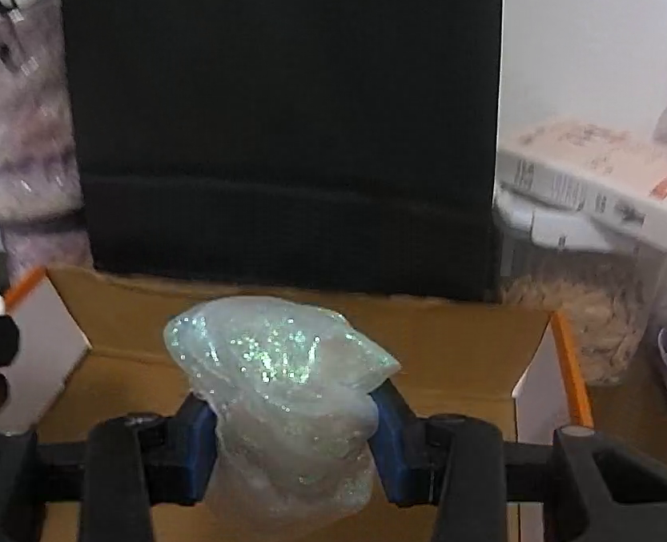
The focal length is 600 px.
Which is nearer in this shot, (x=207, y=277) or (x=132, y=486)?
(x=132, y=486)

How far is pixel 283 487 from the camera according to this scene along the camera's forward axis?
0.411 feet

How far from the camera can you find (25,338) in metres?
0.334

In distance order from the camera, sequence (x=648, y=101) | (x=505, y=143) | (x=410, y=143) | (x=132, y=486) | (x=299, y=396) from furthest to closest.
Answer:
(x=648, y=101) → (x=505, y=143) → (x=410, y=143) → (x=299, y=396) → (x=132, y=486)

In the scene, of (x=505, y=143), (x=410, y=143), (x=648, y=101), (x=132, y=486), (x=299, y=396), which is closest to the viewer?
(x=132, y=486)

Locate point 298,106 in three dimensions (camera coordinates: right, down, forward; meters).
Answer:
(-0.018, -0.084, 0.298)

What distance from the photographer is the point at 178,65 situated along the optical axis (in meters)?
0.302

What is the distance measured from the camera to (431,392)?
35.7 centimetres

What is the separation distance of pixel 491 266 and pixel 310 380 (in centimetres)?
21.6

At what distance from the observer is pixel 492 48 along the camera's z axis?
0.250m

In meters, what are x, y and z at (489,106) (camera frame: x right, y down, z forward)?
(0.074, -0.076, 0.265)

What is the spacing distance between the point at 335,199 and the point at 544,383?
15.2 cm

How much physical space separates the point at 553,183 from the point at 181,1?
21.8 centimetres

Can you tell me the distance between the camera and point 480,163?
282 millimetres

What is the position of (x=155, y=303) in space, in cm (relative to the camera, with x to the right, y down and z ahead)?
(-11.0, 2.0, 36.0)

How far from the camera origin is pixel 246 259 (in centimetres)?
35.1

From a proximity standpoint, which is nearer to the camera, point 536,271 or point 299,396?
point 299,396

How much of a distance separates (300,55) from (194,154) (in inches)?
3.43

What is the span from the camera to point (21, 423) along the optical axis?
0.319 meters

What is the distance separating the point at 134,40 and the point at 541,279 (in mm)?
268

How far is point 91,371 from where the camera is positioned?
0.376 m

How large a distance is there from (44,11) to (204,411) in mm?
308

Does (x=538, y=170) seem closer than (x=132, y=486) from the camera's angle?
No
